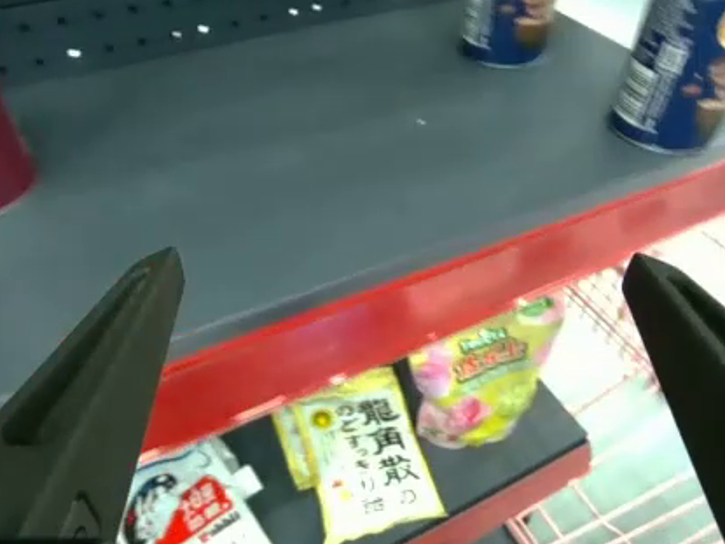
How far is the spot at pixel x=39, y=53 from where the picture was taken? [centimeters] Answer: around 42.7 centimeters
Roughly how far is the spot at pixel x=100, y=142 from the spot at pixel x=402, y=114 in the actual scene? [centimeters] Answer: around 19.9 centimeters
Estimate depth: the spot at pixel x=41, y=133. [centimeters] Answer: around 38.2 centimeters
